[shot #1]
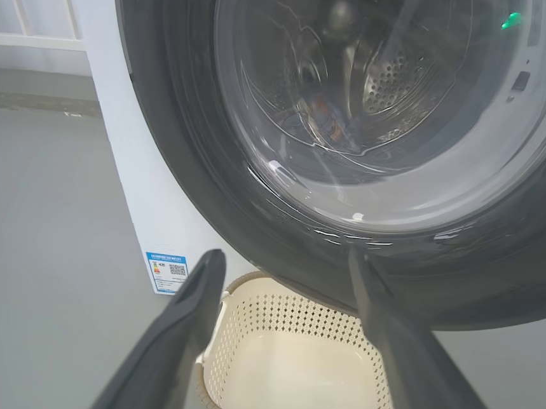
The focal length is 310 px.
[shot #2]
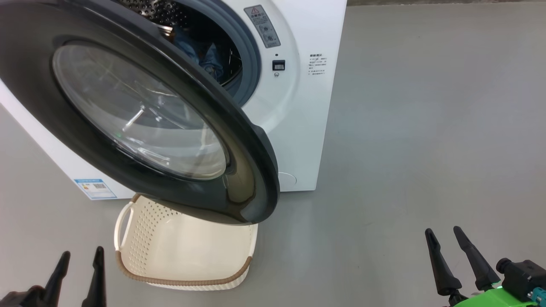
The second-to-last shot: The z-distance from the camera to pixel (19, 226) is 733 millimetres.
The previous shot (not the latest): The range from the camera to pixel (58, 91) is 1099 millimetres.
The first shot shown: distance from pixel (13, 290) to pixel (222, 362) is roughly 444 millimetres
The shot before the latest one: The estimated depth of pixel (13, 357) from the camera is 517 millimetres.
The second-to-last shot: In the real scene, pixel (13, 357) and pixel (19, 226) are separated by 333 millimetres, point to point.
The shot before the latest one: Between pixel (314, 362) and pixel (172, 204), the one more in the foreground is pixel (172, 204).
